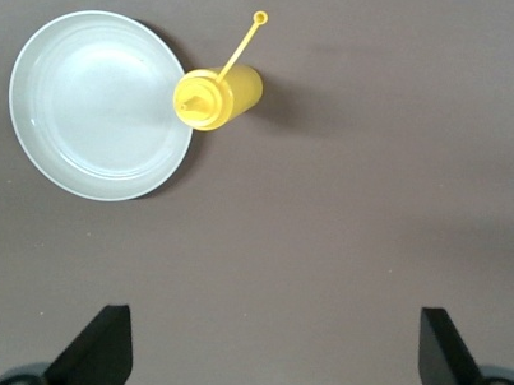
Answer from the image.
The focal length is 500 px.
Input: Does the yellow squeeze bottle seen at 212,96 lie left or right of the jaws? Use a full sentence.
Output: With the gripper as reference, the yellow squeeze bottle seen at 212,96 sits to the left.
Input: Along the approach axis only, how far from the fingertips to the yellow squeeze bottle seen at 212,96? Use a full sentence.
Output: Along the gripper's pointing direction, the yellow squeeze bottle seen at 212,96 lies ahead of the fingertips by 21.6 centimeters.
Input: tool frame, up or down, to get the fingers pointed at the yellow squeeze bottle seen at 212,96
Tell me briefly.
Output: Move up.
